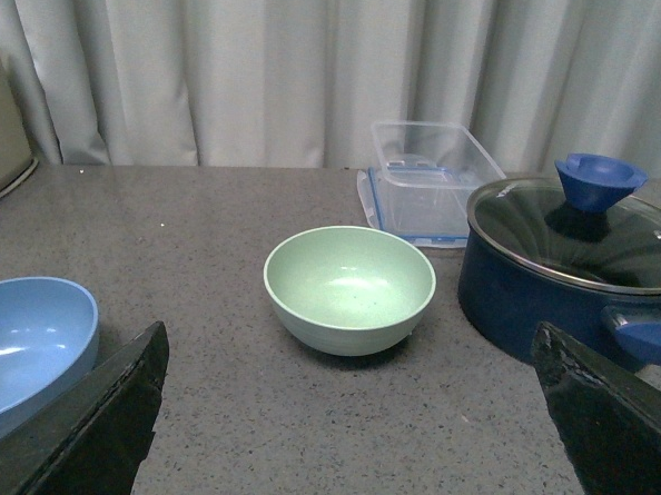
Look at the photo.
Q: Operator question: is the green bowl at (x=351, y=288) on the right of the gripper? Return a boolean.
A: True
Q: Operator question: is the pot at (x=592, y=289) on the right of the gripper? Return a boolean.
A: True
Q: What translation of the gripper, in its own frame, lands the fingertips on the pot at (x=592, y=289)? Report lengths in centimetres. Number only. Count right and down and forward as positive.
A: 18.2, 10.9, 15.9
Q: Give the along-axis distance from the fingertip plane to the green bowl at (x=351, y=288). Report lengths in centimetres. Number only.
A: 25.9
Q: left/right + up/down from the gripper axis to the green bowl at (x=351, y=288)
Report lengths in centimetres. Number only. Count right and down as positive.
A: 3.4, 18.4
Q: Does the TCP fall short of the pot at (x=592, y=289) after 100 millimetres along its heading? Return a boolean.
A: True
